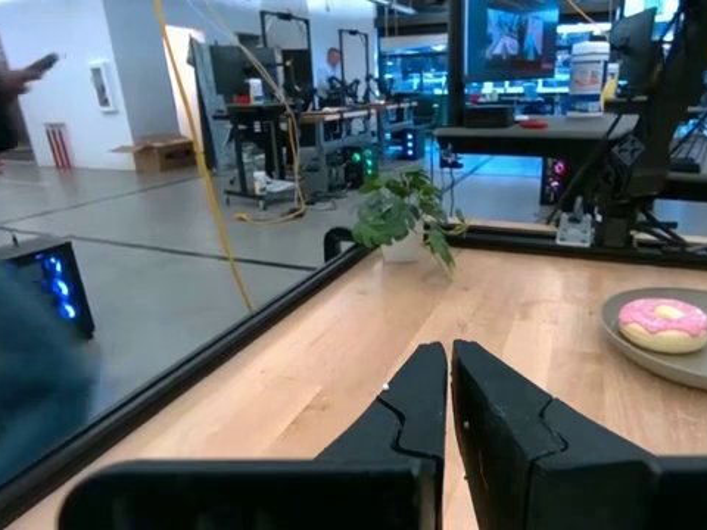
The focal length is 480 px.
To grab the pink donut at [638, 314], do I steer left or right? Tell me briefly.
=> Confirmed: right.
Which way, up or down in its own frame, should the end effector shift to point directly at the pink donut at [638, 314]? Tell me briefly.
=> Go down.
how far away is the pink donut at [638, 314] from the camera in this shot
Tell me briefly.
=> Depth: 49.0 cm.
